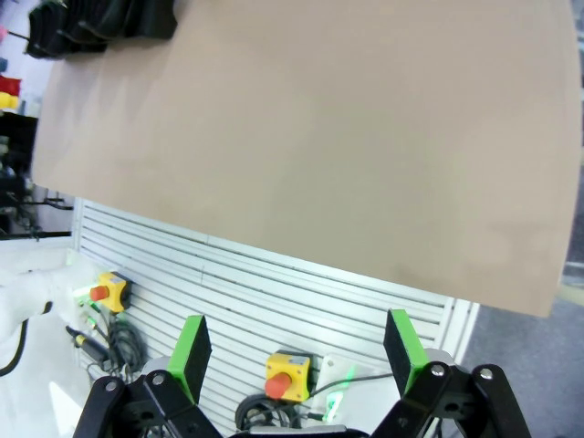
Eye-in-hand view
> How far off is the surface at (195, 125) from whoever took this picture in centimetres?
51.2 cm
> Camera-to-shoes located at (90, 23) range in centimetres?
41.4 cm
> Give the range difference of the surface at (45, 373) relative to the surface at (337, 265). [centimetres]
37.8 cm
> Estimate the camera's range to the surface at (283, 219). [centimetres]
46.2 cm
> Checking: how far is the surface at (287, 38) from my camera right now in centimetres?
44.7 cm
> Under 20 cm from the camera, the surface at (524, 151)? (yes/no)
No
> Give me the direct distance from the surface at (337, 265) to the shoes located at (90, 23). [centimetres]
56.6 cm
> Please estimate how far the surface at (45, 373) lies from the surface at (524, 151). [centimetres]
135.4 cm
